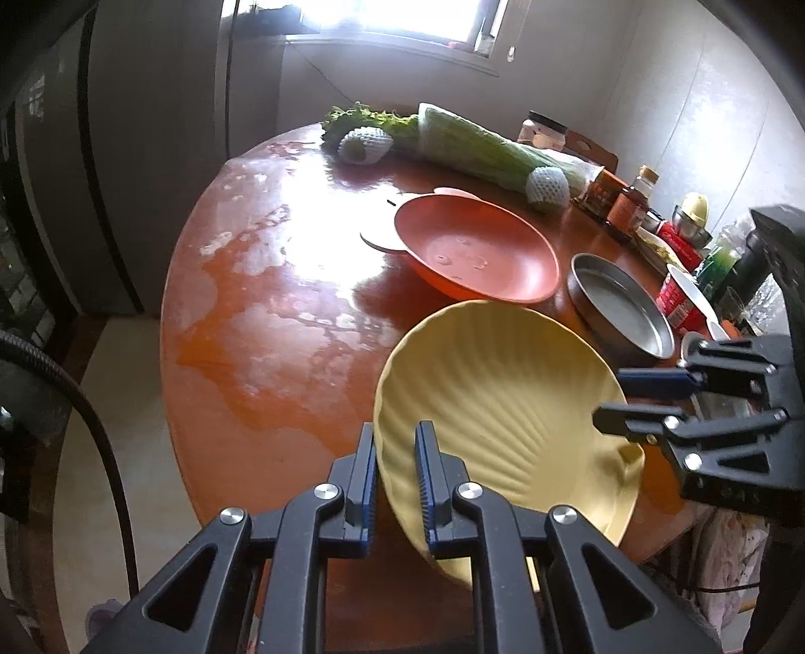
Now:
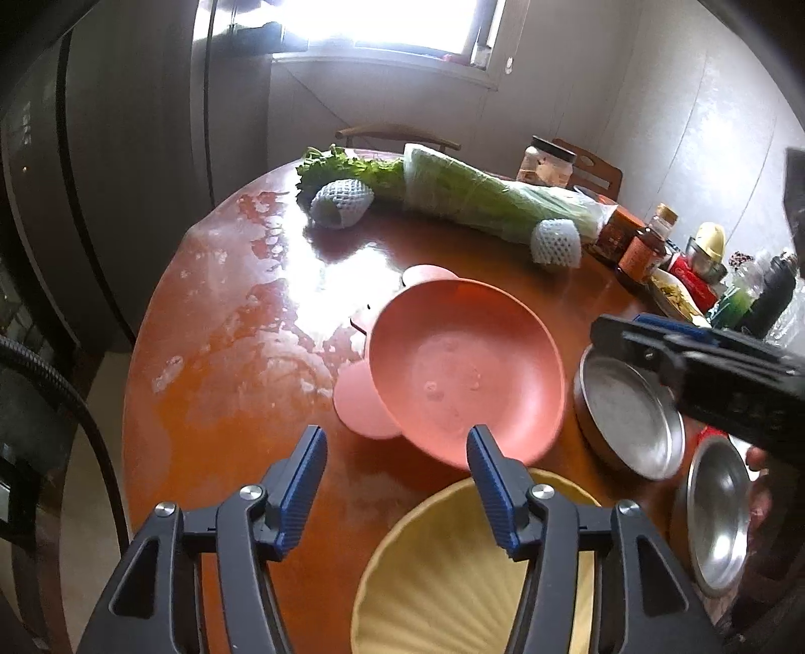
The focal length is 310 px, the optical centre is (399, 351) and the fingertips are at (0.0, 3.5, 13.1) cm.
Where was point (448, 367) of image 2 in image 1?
[457, 251]
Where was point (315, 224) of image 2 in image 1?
[341, 161]
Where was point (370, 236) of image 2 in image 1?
[388, 172]
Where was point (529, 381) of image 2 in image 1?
[529, 269]
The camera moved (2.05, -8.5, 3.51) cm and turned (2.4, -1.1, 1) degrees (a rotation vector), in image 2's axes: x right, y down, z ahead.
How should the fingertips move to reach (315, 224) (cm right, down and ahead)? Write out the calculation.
Match in image 1: (341, 161)
Lens distortion: too large to triangulate
Depth ≈ 30.9 cm
Right of the camera ≈ -9.2 cm
Down from the camera ≈ -13.9 cm
Offset = (right, down, depth) - fingertips = (-9.2, -13.9, 30.9) - (0.0, 3.5, 13.1) = (-9.2, -17.4, 17.8) cm
Would the fingertips close on that exact spot? no
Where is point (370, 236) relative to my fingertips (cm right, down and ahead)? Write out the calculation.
Match in image 1: (388, 172)
Lens distortion: too large to triangulate
Depth ≈ 30.8 cm
Right of the camera ≈ -3.1 cm
Down from the camera ≈ -12.1 cm
Offset = (right, down, depth) - fingertips = (-3.1, -12.1, 30.8) - (0.0, 3.5, 13.1) = (-3.1, -15.6, 17.7) cm
Would the fingertips close on that exact spot? no
